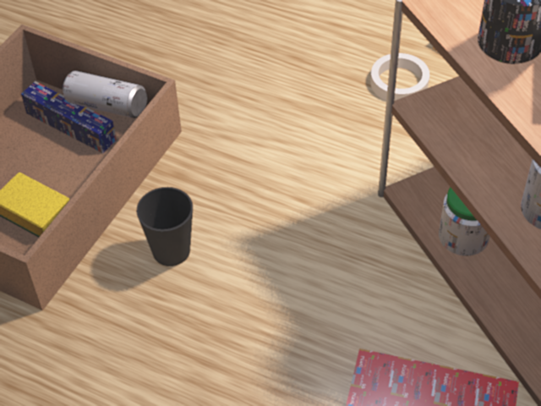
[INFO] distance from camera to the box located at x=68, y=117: 1.72 meters
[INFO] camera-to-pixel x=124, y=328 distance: 1.52 meters
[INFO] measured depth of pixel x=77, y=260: 1.59 meters
